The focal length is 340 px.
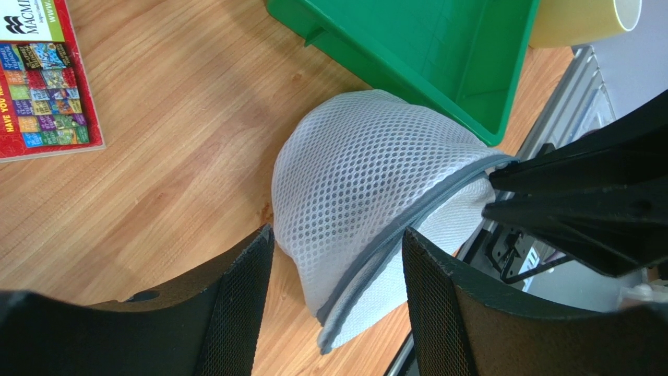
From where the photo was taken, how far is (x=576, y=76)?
526mm

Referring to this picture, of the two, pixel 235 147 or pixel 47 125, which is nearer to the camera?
pixel 47 125

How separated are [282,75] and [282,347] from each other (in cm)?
21.7

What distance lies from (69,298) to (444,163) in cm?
22.8

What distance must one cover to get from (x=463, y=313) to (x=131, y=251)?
0.690ft

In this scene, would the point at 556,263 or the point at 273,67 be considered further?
the point at 556,263

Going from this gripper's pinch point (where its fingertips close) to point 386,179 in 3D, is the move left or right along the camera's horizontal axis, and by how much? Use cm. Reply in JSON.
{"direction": "right", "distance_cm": 2.6}

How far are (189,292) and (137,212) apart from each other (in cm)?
16.5

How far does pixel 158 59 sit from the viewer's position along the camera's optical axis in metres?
0.22

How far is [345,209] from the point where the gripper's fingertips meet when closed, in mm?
38

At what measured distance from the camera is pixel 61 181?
0.19 metres

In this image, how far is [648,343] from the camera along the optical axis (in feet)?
0.11

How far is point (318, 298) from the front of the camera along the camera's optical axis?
0.649 feet

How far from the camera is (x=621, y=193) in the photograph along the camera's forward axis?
0.16 metres

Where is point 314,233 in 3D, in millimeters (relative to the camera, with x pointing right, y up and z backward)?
(-13, -24, -191)

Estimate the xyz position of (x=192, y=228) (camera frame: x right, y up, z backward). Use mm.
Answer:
(-101, -25, -232)

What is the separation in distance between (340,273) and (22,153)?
17.2cm

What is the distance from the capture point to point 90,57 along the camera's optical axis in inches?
7.76

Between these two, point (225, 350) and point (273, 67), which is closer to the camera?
point (225, 350)

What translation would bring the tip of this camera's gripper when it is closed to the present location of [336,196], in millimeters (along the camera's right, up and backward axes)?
(-1, 16, -40)

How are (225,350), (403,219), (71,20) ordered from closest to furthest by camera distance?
(225,350) → (403,219) → (71,20)

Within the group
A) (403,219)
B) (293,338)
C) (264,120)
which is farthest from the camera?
(293,338)

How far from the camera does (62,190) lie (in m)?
0.19

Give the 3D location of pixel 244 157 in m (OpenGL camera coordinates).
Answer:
(-0.069, 0.025, -0.249)

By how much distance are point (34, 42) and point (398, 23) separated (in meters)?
0.27

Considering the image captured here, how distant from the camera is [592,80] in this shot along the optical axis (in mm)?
557

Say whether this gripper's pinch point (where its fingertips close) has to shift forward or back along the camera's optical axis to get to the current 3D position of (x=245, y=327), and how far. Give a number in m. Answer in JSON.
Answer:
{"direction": "back", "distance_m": 0.046}
